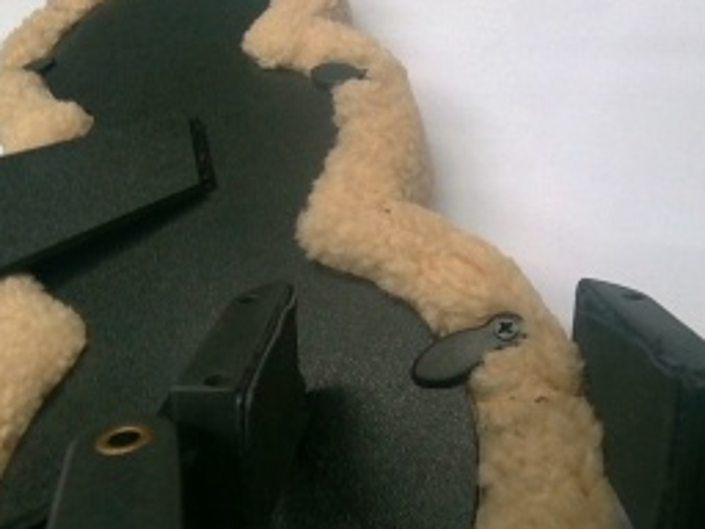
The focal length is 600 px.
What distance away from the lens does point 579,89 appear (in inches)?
7.29

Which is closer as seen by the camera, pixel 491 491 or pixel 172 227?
pixel 491 491

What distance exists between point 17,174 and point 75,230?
0.032m

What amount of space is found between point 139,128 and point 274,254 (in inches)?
2.42

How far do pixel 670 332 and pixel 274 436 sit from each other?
52 millimetres

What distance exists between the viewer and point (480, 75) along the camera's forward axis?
201 mm

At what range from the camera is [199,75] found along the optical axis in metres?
0.175

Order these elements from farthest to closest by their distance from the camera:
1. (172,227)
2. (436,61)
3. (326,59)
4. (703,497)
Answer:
(436,61) > (326,59) > (172,227) > (703,497)

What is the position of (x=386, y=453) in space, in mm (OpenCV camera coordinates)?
(5, 29, 89)

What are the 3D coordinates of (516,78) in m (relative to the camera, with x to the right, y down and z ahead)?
(0.054, -0.061, 0.196)

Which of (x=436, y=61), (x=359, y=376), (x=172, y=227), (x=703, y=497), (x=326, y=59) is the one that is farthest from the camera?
(x=436, y=61)

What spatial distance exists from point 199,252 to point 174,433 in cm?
6.9

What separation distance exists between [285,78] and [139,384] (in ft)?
0.308

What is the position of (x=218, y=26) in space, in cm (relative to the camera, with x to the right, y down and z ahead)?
(-4.1, -7.3, 18.9)

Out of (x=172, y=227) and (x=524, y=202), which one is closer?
(x=172, y=227)

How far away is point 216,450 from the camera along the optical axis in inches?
2.63

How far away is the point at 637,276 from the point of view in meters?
0.140

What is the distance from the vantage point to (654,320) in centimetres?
7.6

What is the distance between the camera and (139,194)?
14.0 centimetres

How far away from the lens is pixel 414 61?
21.5 cm

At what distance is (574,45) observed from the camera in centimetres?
19.9

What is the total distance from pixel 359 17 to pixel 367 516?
20.7 centimetres

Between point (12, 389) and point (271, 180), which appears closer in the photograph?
point (12, 389)
